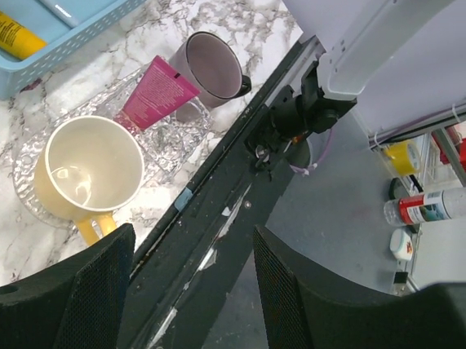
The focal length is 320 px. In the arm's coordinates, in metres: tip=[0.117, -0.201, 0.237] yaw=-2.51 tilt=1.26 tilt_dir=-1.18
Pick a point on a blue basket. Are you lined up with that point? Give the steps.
Blue basket: pixel (4, 75)
Where the gripper would land if it went straight down: (68, 265)
Gap right in the picture ≈ -0.087 m
Gap up in the picture ≈ 0.153 m
Picture right, in the arm's axes = (cos(yaw), sin(yaw)) = (cos(-2.51), sin(-2.51)) = (-0.807, -0.590)
Picture up, in the arm's axes = (-sin(yaw), cos(yaw)) = (0.590, -0.807)
Move = gap right * picture right + gap up * picture up = -0.087 * (-0.807, -0.590) + 0.153 * (0.590, -0.807) = (0.160, -0.072) m
Goal = tip + move = (0.117, -0.201) + (0.160, -0.072) = (0.277, -0.273) m
Length of the move = sqrt(0.160^2 + (-0.072)^2) = 0.175 m
Lined up (within 0.02 m)? 0.175 >= 0.02, so no
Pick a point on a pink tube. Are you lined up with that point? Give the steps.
Pink tube: pixel (161, 91)
Where the gripper would land if it went straight down: (68, 265)
Gap right in the picture ≈ 0.029 m
Gap up in the picture ≈ 0.143 m
Picture right, in the arm's axes = (cos(yaw), sin(yaw)) = (cos(-2.51), sin(-2.51)) = (-0.807, -0.590)
Picture up, in the arm's axes = (-sin(yaw), cos(yaw)) = (0.590, -0.807)
Move = gap right * picture right + gap up * picture up = 0.029 * (-0.807, -0.590) + 0.143 * (0.590, -0.807) = (0.061, -0.133) m
Goal = tip + move = (0.117, -0.201) + (0.061, -0.133) = (0.178, -0.334) m
Length of the move = sqrt(0.061^2 + (-0.133)^2) = 0.146 m
Lined up (within 0.02 m)? 0.146 >= 0.02, so no
